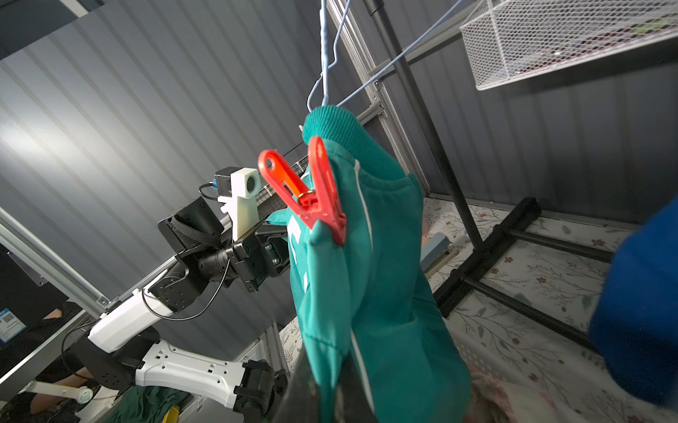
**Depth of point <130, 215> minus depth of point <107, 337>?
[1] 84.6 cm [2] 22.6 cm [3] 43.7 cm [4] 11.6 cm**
2

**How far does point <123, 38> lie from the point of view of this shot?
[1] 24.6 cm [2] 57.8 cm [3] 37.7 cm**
2

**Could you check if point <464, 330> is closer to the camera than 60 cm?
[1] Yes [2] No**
1

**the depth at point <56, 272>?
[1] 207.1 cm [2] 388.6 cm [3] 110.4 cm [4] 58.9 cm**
4

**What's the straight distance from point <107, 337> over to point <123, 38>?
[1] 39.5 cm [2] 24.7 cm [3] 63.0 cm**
3

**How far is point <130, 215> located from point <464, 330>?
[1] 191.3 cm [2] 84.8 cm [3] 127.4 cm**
2

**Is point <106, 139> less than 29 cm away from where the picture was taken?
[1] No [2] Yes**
1

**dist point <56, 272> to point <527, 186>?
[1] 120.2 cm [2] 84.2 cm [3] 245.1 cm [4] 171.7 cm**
1

